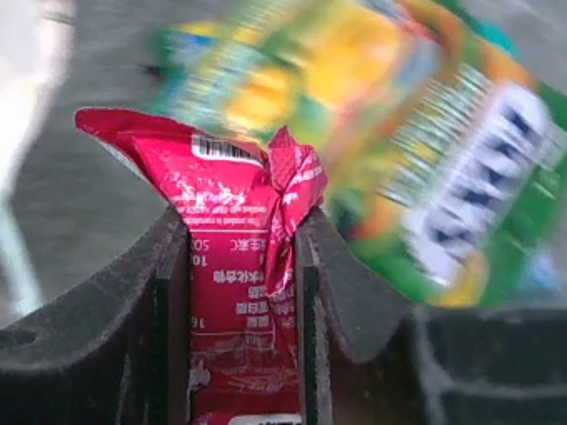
Where along the depth axis is the red foil packet @ 229,294, counting from the camera? No need to be exact.
Answer: 128 mm
Give the depth of the green-yellow packet @ 431,137 relative to the camera. No need to be exact.
Answer: 263 mm
Distance of the surface at 99,160 from camera < 200 mm?
Answer: no
Which of the two, the surface at 539,352 or the surface at 559,192, is further from the camera?
Answer: the surface at 559,192
What's the range from the camera to the surface at 24,32? No need to be exact.
Answer: 224 mm
